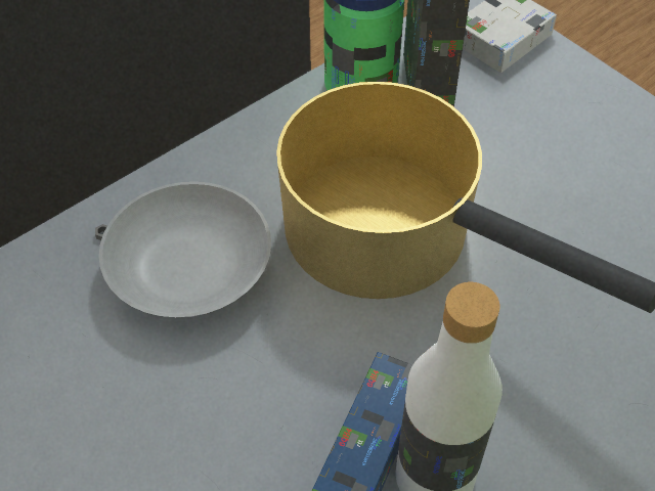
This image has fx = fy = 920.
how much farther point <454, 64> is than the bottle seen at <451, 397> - 31.4 centimetres
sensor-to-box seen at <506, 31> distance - 95.6 centimetres
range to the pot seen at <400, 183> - 86.0 centimetres
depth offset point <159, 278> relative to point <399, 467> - 13.3 centimetres
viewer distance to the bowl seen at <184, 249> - 81.4 centimetres
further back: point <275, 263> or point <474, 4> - point <474, 4>
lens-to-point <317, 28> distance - 240.1 centimetres
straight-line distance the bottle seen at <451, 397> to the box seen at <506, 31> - 52.8 centimetres
